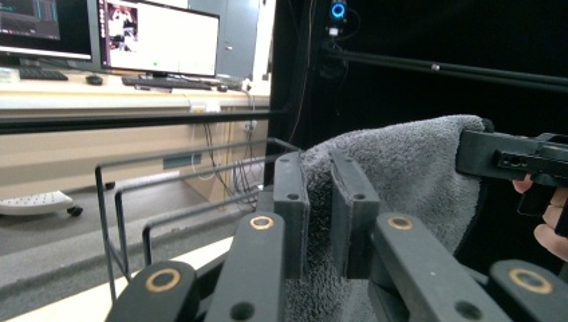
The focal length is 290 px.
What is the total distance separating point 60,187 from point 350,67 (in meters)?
1.381

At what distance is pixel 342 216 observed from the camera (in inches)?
3.26

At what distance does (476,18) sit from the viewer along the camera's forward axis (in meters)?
1.011

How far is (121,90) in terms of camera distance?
123.4 centimetres

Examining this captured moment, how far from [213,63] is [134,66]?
1.431ft

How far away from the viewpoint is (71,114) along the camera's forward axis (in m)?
1.087

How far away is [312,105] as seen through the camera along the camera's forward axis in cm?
151.6

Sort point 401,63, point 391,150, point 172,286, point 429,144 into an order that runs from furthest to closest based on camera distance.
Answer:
1. point 401,63
2. point 429,144
3. point 391,150
4. point 172,286

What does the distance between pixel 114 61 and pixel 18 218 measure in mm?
925

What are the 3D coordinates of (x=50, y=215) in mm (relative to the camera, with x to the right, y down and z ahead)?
(-1211, 285, 1496)

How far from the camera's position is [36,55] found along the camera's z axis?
1.291 metres

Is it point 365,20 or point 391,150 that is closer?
point 391,150

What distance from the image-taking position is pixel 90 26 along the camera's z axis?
1.370m

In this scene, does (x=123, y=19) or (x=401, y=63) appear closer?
(x=401, y=63)

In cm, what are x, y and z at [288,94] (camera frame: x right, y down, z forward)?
(3.0, -33.7, 148.8)

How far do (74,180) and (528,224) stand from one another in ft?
5.665

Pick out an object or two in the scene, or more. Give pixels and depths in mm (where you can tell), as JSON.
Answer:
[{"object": "wire rack", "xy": [166, 201]}, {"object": "terry cloth", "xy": [402, 175], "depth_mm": 135}]

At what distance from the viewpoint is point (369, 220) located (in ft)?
0.248
